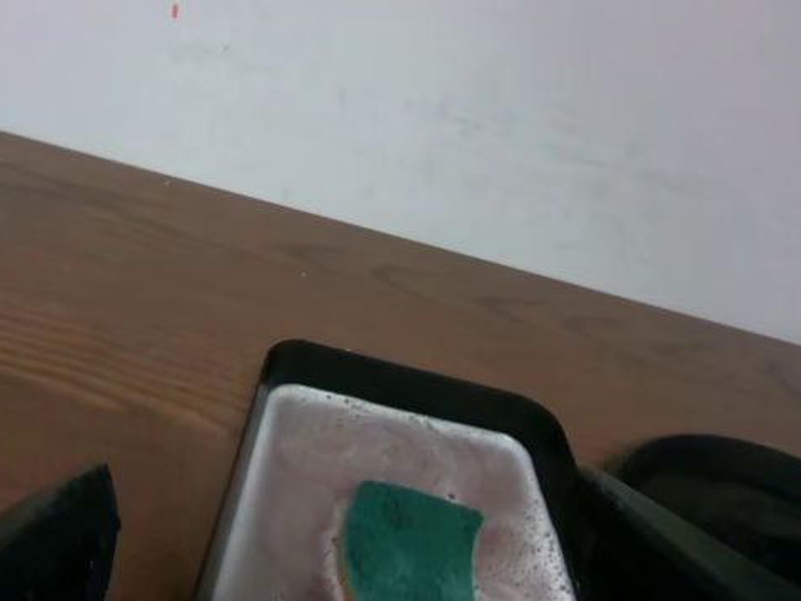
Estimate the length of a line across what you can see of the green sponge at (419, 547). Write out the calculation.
True size ≈ 6.2 cm
Edge pixels: (341, 537), (473, 554)
Size in the image = √((473 - 341)² + (554 - 537)²) = 133 px
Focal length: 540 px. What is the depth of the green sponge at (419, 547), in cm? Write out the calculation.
Distance = focal length × true size / size in the image = 540 × 6.2 / 133 = 25.2 cm
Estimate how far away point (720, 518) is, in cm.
34.8
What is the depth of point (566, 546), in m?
0.289
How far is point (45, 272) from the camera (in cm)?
39.0
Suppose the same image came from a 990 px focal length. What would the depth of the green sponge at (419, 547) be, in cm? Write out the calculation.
Distance = focal length × true size / size in the image = 990 × 6.2 / 133 = 46.2 cm
